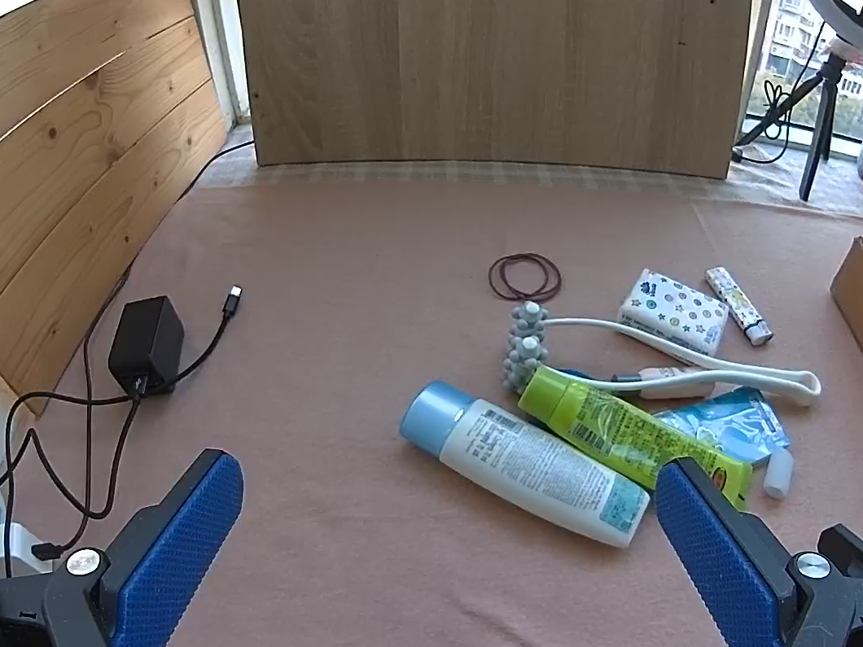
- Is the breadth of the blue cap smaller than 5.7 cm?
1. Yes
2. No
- 1
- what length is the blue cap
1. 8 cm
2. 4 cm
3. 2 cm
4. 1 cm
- 2
